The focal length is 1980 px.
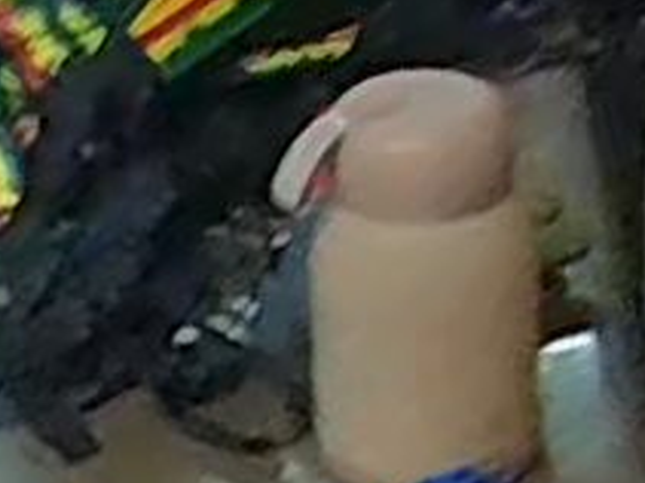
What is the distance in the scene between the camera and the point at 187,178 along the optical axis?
781 millimetres

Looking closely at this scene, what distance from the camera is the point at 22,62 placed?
2.515 ft

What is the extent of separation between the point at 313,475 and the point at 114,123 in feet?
0.520

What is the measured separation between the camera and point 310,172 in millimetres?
644

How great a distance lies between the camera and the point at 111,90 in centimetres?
76.1

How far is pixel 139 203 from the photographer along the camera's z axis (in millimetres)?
760

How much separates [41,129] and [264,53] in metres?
0.173

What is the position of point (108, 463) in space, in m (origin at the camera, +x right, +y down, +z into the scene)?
(-0.075, 0.078, 0.691)

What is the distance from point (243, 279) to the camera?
2.508 ft

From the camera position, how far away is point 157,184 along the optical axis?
76.7 centimetres

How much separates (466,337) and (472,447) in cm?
6.5

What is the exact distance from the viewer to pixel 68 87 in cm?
74.4

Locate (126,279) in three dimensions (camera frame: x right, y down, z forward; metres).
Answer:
(-0.074, 0.014, 0.751)

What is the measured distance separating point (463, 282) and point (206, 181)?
15.8cm

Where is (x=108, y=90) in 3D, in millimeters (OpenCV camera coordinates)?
(-82, -58, 760)

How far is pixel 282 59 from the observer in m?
0.897

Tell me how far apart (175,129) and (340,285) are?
0.138 m
